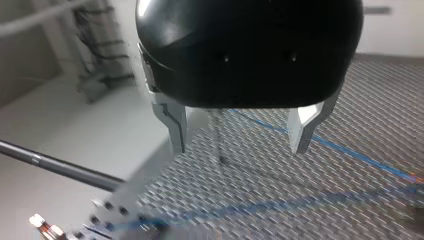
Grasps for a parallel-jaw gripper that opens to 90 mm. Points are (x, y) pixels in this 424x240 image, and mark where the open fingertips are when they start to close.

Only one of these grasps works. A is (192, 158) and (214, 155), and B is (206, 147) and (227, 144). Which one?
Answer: B

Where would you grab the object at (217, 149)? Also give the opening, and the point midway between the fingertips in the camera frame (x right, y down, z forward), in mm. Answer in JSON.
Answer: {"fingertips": [[208, 148], [225, 146]], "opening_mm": 30, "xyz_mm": [3, 31, 533]}

